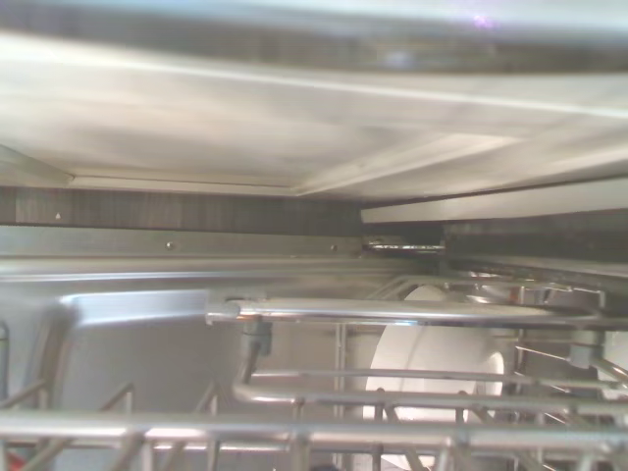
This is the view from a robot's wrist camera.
**Question:** The white rounded dish at (432, 358) and the surface at (107, 315): distance?
**Answer:** Roughly 242 millimetres in a straight line.

**Question:** The surface at (28, 361) and the surface at (9, 294): distance?
**Answer:** Roughly 43 millimetres in a straight line.

**Question:** The surface at (178, 355) and the surface at (220, 314): distance?
**Answer:** Roughly 202 millimetres in a straight line.

**Question:** The surface at (79, 253) and the surface at (383, 224): distance?
**Answer:** Roughly 354 millimetres in a straight line.

**Question:** Estimate how far from the lens the white rounded dish at (432, 358) is.
**Answer:** About 458 millimetres.

